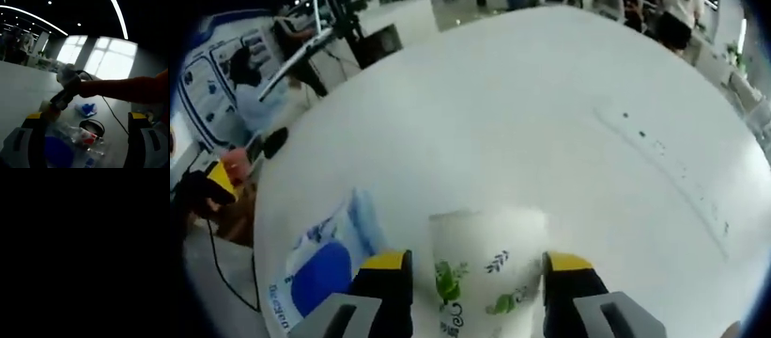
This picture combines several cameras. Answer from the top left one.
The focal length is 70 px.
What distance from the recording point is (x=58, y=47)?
4.376m

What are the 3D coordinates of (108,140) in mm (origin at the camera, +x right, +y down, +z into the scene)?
(103, 246, 240)

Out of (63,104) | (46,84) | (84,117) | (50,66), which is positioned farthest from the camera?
(50,66)

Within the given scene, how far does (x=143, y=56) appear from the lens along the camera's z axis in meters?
1.737

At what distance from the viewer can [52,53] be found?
4.639 meters

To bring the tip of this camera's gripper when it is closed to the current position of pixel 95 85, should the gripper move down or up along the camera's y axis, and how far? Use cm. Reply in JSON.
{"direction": "up", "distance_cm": 4.4}

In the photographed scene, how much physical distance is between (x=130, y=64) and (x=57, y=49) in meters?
4.391

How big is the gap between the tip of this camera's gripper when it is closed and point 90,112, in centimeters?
32.0

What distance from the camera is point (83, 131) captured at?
0.201 meters

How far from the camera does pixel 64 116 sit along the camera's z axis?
0.309 metres

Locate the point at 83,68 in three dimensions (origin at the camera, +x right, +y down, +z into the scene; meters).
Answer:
(-0.038, -0.644, 3.102)

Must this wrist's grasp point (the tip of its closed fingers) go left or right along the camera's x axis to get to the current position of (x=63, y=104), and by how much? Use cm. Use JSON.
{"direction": "left", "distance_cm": 6.3}

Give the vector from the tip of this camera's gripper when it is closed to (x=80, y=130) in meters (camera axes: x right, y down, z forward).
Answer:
(-0.012, 0.103, 0.081)

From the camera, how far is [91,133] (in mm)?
202

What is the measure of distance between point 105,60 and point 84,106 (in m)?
2.513

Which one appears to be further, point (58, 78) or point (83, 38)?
point (83, 38)

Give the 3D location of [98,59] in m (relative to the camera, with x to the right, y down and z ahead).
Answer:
(0.551, -0.949, 2.758)

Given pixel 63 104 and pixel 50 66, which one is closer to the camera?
pixel 63 104

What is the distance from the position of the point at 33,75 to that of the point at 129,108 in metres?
1.291

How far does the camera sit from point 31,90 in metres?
0.361

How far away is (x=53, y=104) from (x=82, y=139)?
0.486ft

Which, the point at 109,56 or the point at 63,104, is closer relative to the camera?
the point at 63,104

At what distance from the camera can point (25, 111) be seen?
0.681 ft

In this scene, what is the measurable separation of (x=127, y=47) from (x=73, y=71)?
2.743m

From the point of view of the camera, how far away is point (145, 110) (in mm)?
1515

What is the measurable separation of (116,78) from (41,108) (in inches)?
95.61

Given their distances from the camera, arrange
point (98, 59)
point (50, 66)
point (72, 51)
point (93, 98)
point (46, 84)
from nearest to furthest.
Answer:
point (46, 84) < point (93, 98) < point (50, 66) < point (98, 59) < point (72, 51)
